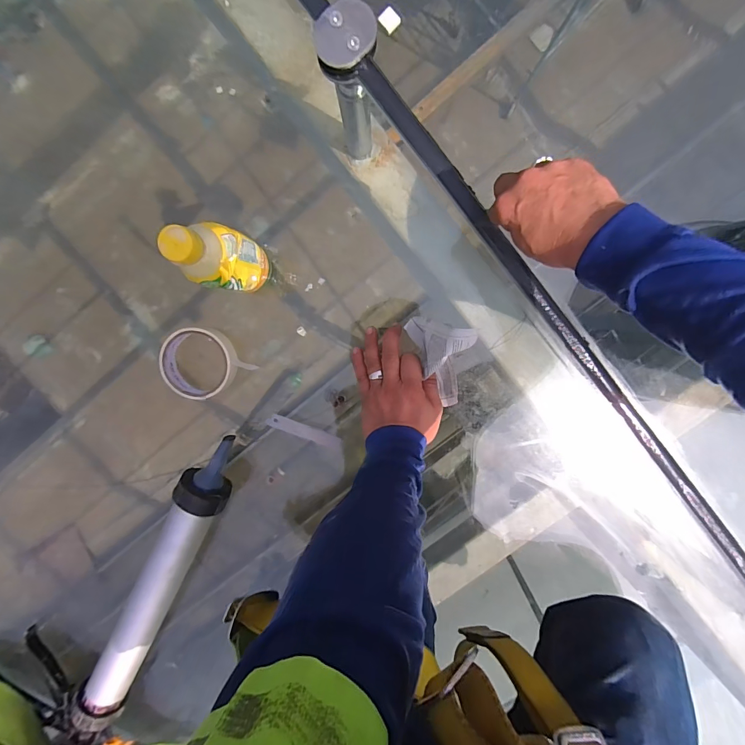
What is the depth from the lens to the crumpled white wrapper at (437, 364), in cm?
44.2
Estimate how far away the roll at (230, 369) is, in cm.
47.9
